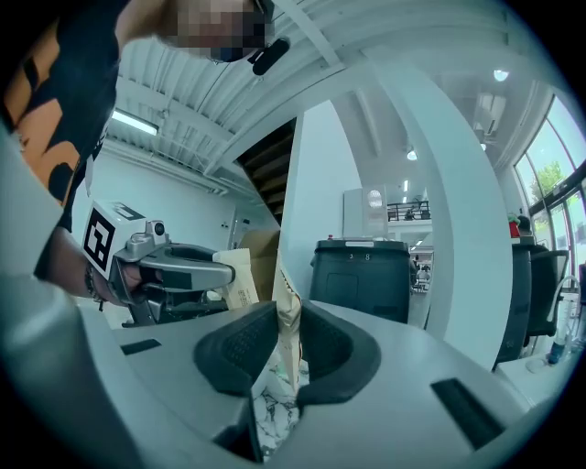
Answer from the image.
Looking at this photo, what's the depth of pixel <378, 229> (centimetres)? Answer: It's 139.7 cm away.
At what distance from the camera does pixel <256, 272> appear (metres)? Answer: 0.971 m, roughly.
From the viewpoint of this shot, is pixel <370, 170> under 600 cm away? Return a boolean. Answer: true
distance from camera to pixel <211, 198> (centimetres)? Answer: Around 294.0 cm.
